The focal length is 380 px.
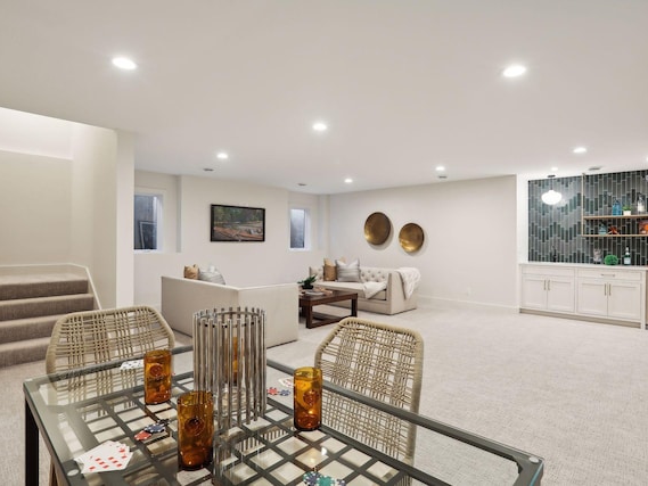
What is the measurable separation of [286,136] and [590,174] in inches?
205

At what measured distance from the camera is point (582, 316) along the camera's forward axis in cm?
576

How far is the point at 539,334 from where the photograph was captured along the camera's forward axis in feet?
16.3

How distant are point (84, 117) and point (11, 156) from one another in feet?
8.57

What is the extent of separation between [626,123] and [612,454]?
2.89m

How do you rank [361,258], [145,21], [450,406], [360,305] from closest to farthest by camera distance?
[145,21], [450,406], [360,305], [361,258]

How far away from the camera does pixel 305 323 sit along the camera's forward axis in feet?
18.3

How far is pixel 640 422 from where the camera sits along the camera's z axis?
254cm

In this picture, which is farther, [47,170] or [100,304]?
[47,170]

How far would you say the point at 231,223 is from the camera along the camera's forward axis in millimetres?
7380

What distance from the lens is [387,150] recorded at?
15.5 ft

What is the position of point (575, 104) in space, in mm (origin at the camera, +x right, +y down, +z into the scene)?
(2019, -1114, 2974)

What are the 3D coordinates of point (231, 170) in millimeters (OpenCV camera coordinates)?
(-1491, -1184, 6259)

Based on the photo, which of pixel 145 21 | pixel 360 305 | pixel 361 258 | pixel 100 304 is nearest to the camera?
pixel 145 21

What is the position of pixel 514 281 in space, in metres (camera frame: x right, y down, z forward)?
(3.19, 0.65, 6.26)

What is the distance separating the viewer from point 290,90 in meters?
2.86

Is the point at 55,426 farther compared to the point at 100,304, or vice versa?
the point at 100,304

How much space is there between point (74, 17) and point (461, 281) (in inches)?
255

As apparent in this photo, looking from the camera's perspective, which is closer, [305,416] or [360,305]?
[305,416]

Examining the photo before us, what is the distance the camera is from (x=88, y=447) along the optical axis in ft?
3.39

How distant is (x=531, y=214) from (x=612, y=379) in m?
4.06

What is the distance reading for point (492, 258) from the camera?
6509 mm

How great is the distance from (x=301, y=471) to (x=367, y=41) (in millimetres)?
2083
